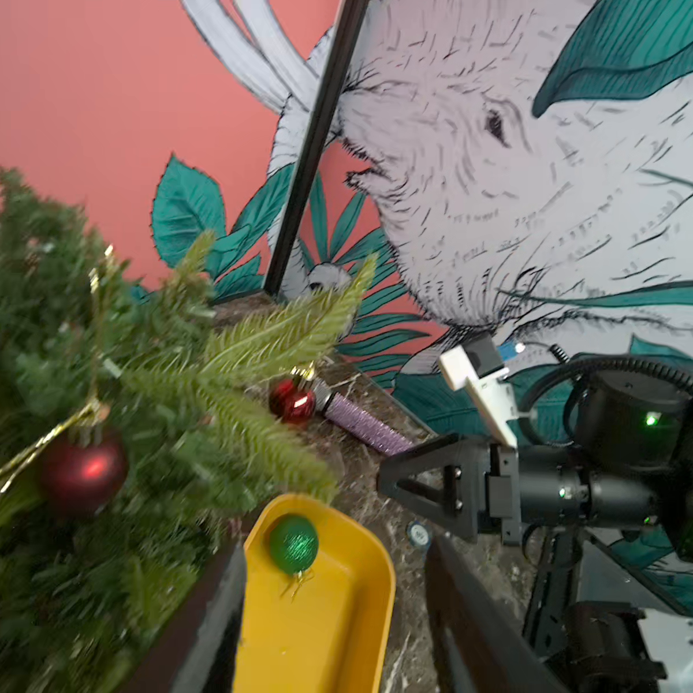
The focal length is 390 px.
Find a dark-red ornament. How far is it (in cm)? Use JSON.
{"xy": [84, 472], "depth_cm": 12.7}
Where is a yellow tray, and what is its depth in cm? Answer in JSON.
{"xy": [315, 633], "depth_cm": 41.2}
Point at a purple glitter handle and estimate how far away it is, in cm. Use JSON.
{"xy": [345, 414], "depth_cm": 64.2}
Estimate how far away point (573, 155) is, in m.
0.553
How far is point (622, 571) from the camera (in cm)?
64.0
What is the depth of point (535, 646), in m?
0.488
